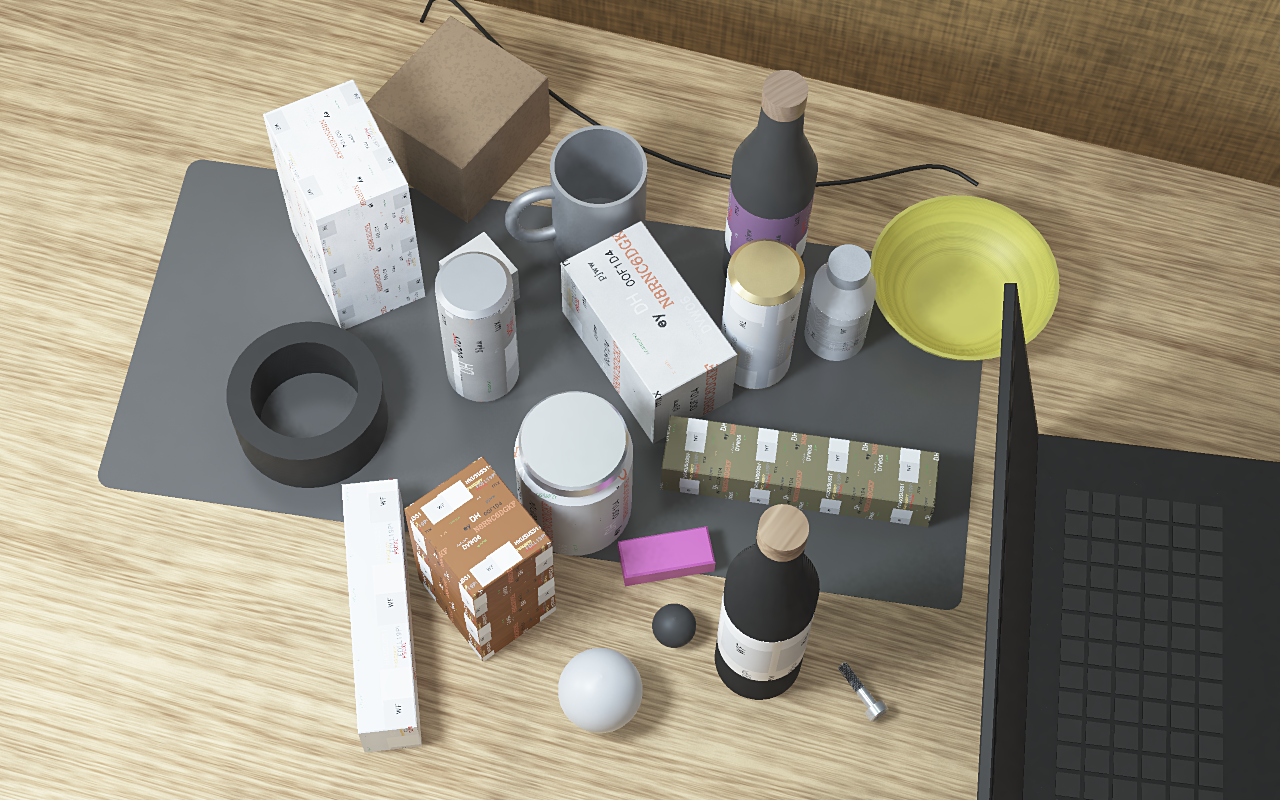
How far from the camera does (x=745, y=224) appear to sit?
4.876ft

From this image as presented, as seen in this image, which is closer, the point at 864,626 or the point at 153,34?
the point at 864,626

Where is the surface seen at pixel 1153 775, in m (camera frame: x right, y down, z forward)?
(0.344, 0.251, 1.398)

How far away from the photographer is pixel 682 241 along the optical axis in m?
1.59

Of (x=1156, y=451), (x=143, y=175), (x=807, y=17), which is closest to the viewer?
(x=1156, y=451)

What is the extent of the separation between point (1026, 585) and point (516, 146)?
51.0 centimetres

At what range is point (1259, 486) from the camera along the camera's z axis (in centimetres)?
149.6

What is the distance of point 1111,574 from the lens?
1.46m

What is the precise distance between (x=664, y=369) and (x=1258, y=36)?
669 mm

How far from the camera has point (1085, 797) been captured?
54.75 inches

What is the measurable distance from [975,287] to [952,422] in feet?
0.37

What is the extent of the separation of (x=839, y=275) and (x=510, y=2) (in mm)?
694

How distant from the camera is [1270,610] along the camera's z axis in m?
1.45

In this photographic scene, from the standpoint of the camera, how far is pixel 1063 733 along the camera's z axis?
4.627ft

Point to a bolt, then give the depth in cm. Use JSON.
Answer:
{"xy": [864, 694], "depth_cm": 142.2}

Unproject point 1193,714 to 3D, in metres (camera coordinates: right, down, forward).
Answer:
(0.375, 0.213, 1.418)

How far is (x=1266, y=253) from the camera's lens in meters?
1.60

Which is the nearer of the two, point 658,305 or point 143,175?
point 658,305
